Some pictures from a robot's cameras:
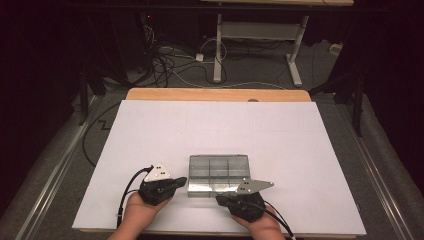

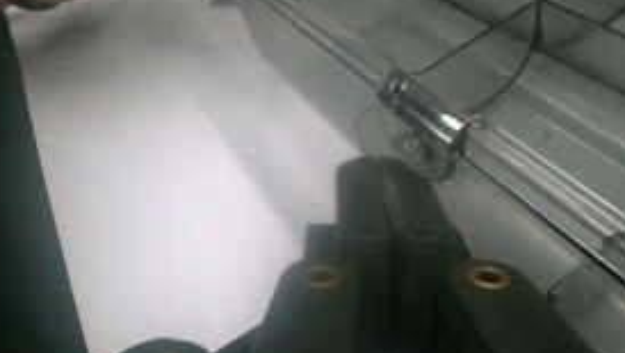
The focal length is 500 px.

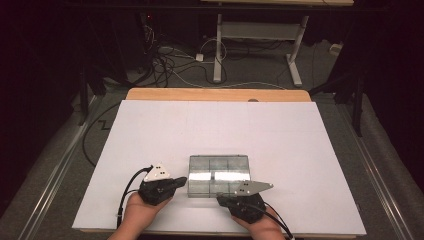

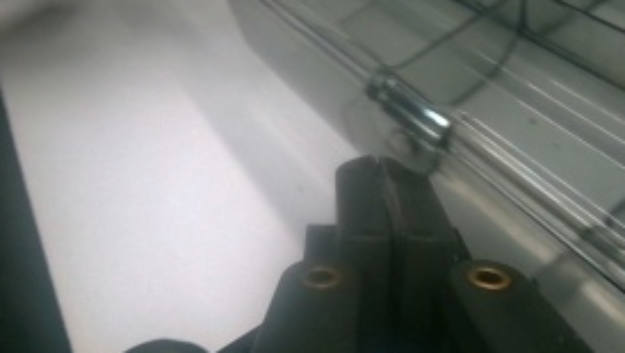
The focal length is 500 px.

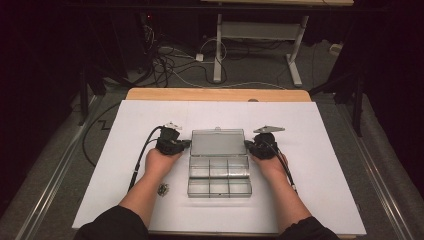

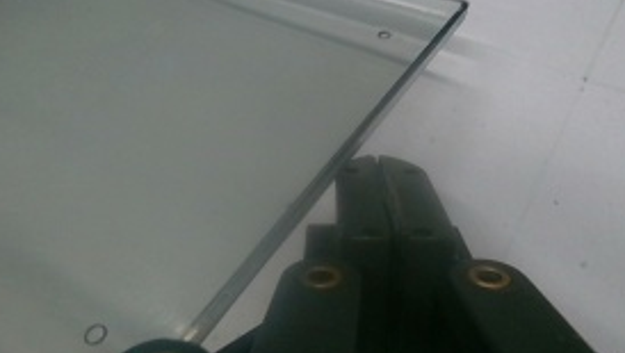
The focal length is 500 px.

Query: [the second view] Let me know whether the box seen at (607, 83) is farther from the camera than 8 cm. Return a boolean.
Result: True
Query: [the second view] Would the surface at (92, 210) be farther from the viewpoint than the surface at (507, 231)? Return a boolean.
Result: True
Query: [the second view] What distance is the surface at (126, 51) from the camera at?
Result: Around 22.0 cm.
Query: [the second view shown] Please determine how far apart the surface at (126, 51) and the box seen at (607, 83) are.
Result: Approximately 18.6 cm.
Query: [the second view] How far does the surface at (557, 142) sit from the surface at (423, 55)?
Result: Roughly 5.6 cm in a straight line.
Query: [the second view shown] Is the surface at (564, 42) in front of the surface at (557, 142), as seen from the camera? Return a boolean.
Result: False
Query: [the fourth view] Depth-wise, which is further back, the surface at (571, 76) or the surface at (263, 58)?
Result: The surface at (263, 58).
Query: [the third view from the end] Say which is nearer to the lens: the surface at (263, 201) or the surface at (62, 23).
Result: It looks like the surface at (263, 201) is nearer.
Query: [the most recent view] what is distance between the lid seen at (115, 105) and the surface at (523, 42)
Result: About 11.8 cm apart.
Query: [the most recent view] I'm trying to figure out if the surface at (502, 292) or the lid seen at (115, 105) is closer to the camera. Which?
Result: It's the surface at (502, 292).
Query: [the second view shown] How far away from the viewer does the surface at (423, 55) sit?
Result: It's roughly 16.7 cm from the lens.
